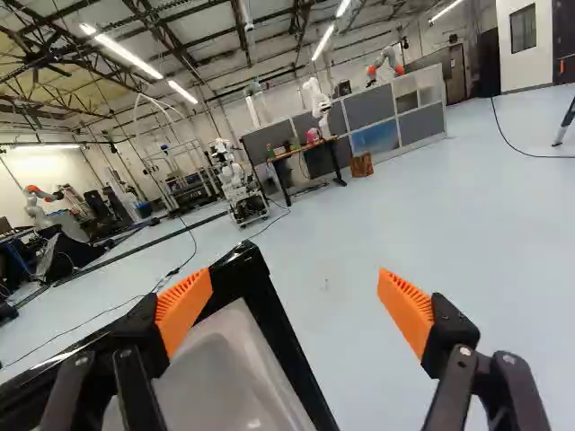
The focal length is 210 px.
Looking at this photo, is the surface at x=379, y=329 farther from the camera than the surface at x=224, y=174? No
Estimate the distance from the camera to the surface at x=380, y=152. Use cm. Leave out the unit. 379
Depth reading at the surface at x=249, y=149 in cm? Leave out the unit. 334
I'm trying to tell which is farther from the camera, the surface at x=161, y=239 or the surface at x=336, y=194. surface at x=161, y=239
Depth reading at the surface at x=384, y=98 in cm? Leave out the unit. 351
